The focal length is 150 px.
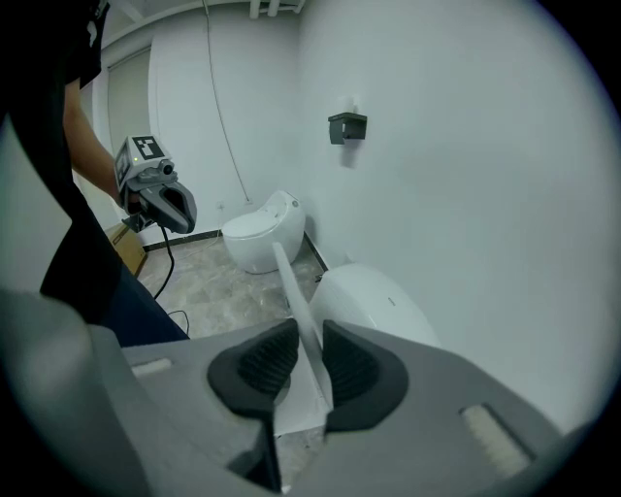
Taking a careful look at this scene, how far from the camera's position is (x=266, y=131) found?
1283mm

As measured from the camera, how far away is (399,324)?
268 millimetres

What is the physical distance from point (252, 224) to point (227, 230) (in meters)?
0.197

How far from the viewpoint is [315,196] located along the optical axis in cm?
123.4

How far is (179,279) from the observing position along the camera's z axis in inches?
44.41

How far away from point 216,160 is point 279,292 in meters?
1.520

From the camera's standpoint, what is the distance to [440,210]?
1.125 feet

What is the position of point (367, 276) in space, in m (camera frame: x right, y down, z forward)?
(0.157, 0.081, 0.395)

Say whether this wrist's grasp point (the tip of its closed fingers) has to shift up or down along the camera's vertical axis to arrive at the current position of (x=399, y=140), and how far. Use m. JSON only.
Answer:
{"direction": "up", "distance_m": 0.432}

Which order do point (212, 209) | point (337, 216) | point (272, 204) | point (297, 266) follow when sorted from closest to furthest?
1. point (337, 216)
2. point (272, 204)
3. point (297, 266)
4. point (212, 209)

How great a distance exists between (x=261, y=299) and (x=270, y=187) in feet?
4.166

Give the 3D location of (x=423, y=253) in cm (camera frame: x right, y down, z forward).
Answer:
(37.5, 2.1, 42.2)

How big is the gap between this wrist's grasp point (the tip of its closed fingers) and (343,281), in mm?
302

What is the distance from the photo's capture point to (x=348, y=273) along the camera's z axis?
0.418 m

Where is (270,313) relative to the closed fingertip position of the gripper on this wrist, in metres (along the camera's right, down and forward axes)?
(-0.287, 0.412, 0.861)

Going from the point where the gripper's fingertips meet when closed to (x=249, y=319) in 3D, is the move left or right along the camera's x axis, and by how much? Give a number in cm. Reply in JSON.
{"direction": "left", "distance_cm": 41.9}

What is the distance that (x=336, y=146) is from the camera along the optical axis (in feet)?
2.550

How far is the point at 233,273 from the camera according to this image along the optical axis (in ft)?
4.085

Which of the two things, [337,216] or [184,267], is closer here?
[337,216]

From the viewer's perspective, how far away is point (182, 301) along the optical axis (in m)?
0.949

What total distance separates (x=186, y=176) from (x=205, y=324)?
154.8cm

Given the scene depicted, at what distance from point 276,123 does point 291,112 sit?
21.2 cm

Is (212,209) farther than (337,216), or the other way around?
(212,209)

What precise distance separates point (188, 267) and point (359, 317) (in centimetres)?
169.3

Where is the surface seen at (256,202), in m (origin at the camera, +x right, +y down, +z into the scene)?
(-0.679, -0.557, 1.704)

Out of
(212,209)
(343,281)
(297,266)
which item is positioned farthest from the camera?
(212,209)

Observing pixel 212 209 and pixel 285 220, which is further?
pixel 212 209
